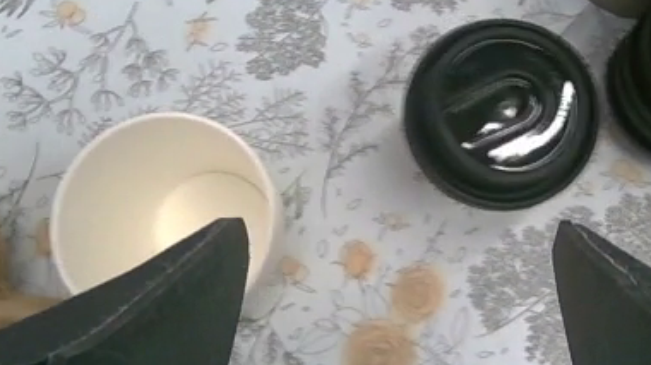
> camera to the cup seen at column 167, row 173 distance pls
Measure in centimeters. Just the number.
34
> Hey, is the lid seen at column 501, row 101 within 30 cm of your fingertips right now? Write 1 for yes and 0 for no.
1
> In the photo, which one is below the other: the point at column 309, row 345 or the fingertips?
the point at column 309, row 345
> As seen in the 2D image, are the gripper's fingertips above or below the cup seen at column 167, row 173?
below
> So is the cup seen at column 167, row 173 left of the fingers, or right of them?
left
